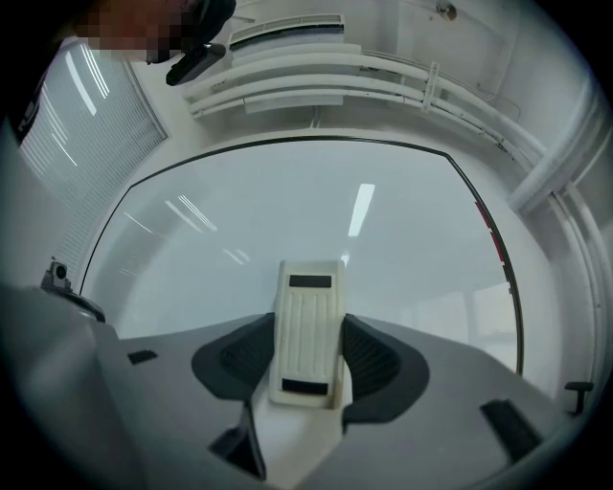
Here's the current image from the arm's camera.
Given the spot at (206, 246) and the eraser near (306, 331), the farther one from the lens is the spot at (206, 246).
Given the whiteboard near (316, 211) and the spot at (287, 129), the farther one from the lens is the spot at (287, 129).
Given the spot at (312, 322) and the spot at (266, 251), the farther one from the lens is the spot at (266, 251).
Given the spot at (261, 303) and the spot at (302, 125), the farther one from the lens is the spot at (302, 125).
Seen from the camera, the spot at (372, 135) lies at a depth of 91.5 cm.
The distance from the whiteboard near (316, 211) to the eraser near (306, 331) is 13.7 cm.
The Euclidean distance from the spot at (372, 135) to the spot at (261, 303) measures 131.0 cm.
From the spot at (266, 251) to the spot at (287, 129) it is 135.1 cm.
